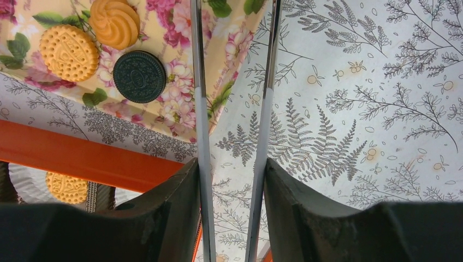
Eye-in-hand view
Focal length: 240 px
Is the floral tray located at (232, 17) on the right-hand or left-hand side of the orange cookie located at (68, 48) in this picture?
right
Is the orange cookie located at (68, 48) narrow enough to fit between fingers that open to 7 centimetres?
yes
